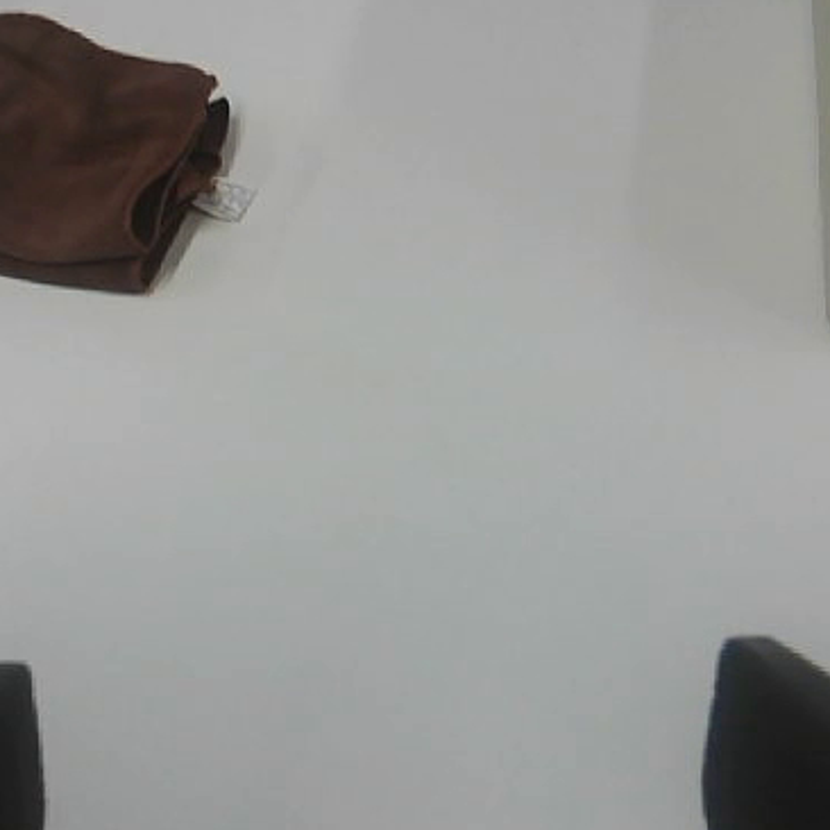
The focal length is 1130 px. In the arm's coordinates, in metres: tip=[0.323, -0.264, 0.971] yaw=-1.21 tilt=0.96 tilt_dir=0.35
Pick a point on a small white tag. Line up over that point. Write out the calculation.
Small white tag: pixel (227, 200)
Going straight down, the gripper lands: below the image
Gap right in the image ≈ -0.047 m
Gap up in the image ≈ 0.344 m
Image right, in the arm's axes = (cos(yaw), sin(yaw)) = (cos(-1.21), sin(-1.21)) = (0.353, -0.936)
Image up, in the arm's axes = (-sin(yaw), cos(yaw)) = (0.936, 0.353)
Move = gap right × image right + gap up × image up = -0.047 × (0.353, -0.936) + 0.344 × (0.936, 0.353) = (0.305, 0.165) m
New position = tip + move = (0.323, -0.264) + (0.305, 0.165) = (0.628, -0.099) m
Length of the move = √(0.305² + 0.165²) = 0.347 m
Lined up before moving (within 0.02 m)? 0.347 ≥ 0.02, so no
